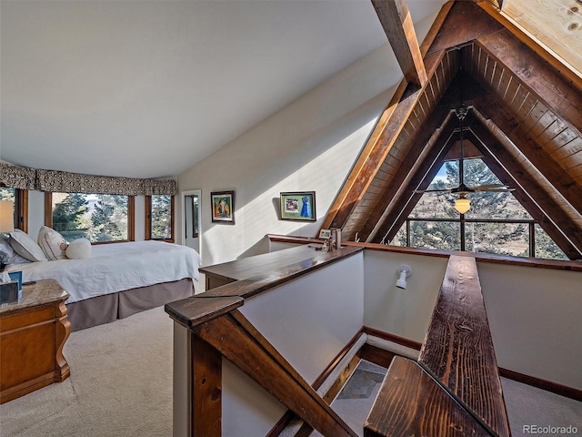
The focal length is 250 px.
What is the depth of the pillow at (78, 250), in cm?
285.2
